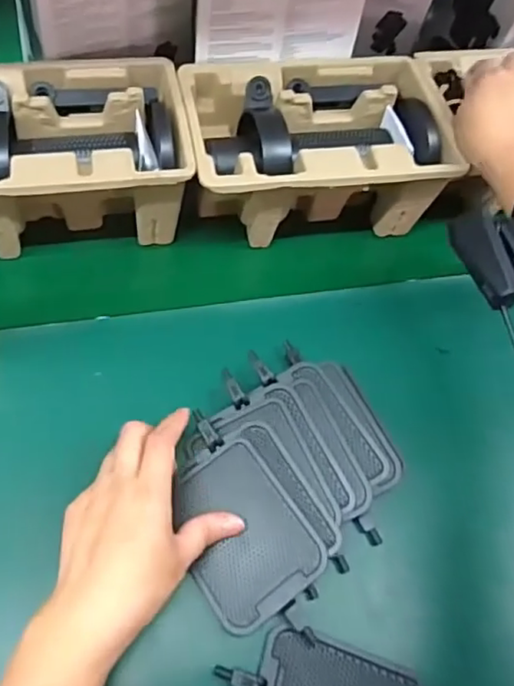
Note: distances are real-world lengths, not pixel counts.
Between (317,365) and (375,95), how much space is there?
0.252 metres

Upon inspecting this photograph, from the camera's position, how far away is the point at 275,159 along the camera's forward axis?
1.576 ft

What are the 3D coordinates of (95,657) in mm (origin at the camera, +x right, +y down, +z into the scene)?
(-88, 160, 334)

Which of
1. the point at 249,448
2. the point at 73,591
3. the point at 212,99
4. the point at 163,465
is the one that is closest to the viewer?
the point at 73,591

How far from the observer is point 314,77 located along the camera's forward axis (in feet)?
1.720

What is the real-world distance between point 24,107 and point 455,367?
0.414 m

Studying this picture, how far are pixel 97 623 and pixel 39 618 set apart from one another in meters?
0.031

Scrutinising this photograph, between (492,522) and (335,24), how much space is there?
429 millimetres

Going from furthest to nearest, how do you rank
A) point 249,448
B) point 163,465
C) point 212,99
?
point 212,99 → point 249,448 → point 163,465

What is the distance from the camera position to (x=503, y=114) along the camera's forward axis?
46.7cm

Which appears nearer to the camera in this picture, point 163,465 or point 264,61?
point 163,465

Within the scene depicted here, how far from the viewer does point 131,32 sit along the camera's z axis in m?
0.488

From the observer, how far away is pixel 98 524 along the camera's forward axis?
0.365 meters

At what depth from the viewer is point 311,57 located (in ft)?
1.724

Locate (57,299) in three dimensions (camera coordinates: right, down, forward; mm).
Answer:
(-193, -46, 548)

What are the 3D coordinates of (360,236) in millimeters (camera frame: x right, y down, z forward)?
(99, -111, 587)

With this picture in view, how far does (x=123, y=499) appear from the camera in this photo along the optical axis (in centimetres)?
37.0

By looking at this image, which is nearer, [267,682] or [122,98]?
[267,682]

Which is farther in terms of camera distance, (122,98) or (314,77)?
(314,77)

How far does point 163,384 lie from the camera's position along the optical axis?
475 millimetres

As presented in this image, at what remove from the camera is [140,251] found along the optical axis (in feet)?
1.817

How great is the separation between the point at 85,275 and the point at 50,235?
0.163 ft

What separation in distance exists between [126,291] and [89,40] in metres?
0.232
